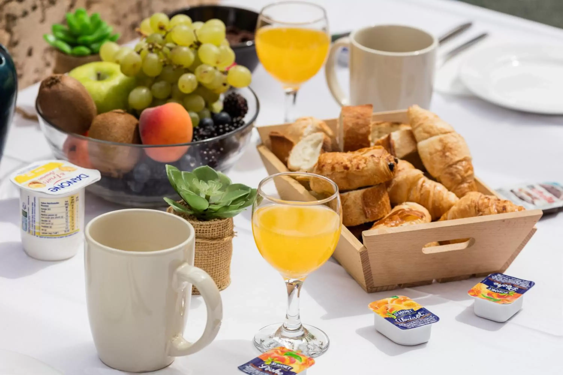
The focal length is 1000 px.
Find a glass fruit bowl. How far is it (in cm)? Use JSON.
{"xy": [138, 163], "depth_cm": 86.9}
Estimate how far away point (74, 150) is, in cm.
87.7
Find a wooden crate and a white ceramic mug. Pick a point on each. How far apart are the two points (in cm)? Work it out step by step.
Wooden crate: pixel (408, 241), depth ≈ 78.1 cm
White ceramic mug: pixel (385, 67), depth ≈ 102.0 cm
Gap across the image ≈ 16.4 cm
Depth gap = 102.0 - 78.1 = 23.9 cm
Distance = sqrt(gap across the image^2 + depth gap^2) = sqrt(16.4^2 + 23.9^2) = 29.0 cm
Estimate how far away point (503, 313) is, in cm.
77.2
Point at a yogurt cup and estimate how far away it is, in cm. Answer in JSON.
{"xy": [52, 207], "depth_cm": 80.2}
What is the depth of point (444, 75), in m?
1.202
